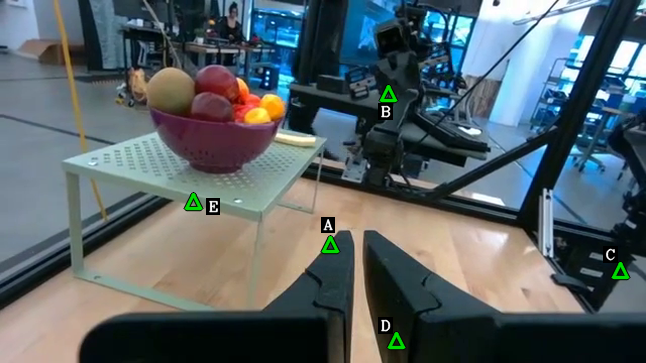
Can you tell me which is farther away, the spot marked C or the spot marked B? The spot marked C
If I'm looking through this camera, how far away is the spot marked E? 0.326 meters
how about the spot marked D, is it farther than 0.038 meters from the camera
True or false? True
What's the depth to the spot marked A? 0.095 meters
